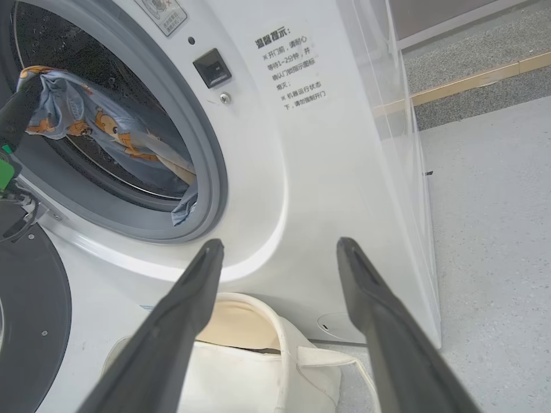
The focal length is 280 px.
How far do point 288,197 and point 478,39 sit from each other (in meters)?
0.91

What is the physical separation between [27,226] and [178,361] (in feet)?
1.62

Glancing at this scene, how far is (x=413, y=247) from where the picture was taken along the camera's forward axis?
0.879 feet

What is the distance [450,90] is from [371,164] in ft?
2.27

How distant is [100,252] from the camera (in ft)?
1.60

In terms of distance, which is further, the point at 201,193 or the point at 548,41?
the point at 548,41

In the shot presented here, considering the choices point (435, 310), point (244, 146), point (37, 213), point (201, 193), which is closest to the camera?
point (244, 146)

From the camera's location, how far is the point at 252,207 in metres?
0.31

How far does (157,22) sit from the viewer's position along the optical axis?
19.2 centimetres

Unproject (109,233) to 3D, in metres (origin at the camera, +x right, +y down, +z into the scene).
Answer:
(-0.271, 0.044, 0.461)

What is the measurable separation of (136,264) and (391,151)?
0.45 m

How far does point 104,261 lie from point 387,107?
50.9cm

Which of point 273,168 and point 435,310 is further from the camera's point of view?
point 435,310

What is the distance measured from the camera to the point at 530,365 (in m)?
0.35

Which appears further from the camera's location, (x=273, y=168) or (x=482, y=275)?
(x=482, y=275)

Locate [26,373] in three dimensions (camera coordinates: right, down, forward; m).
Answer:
(-0.369, 0.248, 0.406)

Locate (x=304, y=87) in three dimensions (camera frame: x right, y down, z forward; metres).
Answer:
(0.018, -0.076, 0.179)

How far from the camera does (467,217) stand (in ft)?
1.80

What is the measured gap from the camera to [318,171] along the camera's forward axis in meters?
0.22

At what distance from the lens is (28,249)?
16.41 inches

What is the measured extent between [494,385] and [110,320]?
0.98 meters

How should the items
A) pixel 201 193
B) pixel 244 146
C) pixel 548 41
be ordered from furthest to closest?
pixel 548 41 → pixel 201 193 → pixel 244 146

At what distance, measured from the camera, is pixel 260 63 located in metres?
0.18
